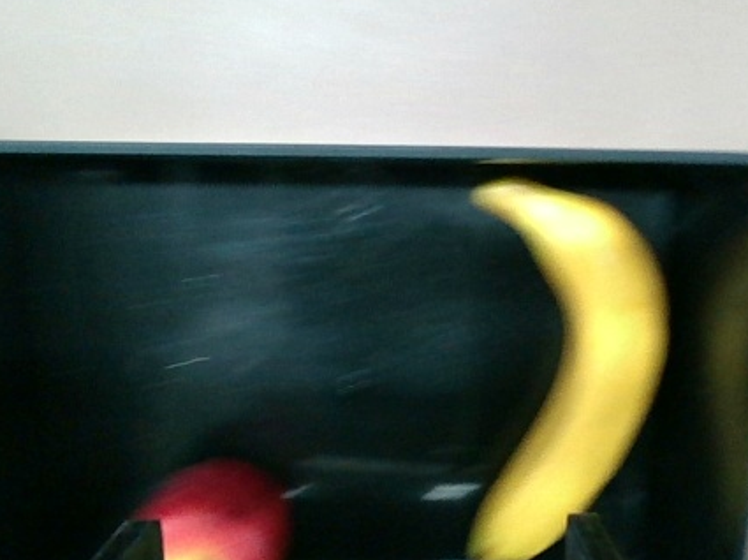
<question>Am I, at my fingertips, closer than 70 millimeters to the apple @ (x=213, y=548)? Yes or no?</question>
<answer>no</answer>
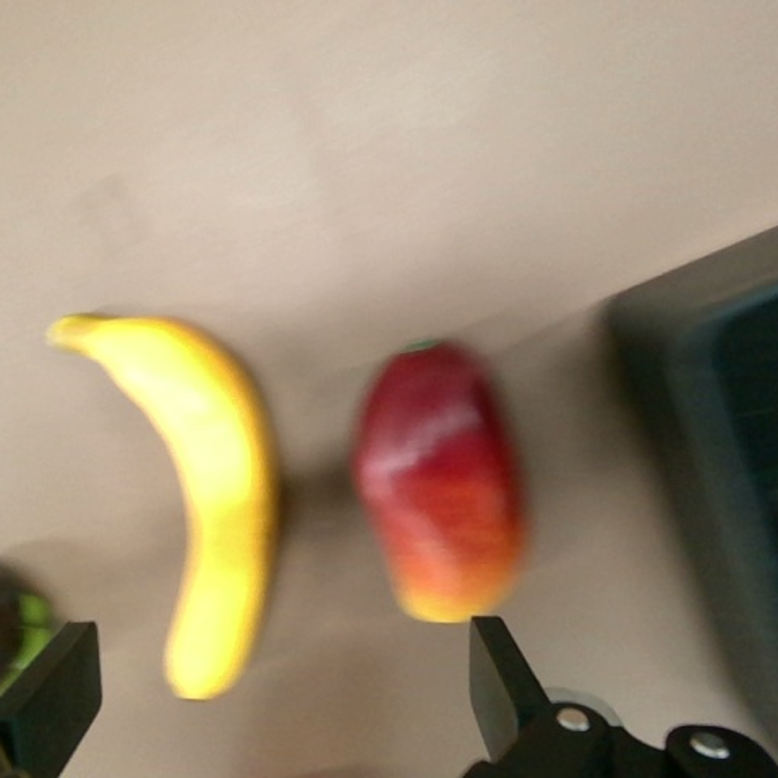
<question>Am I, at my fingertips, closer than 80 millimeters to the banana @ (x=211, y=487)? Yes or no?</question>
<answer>no</answer>
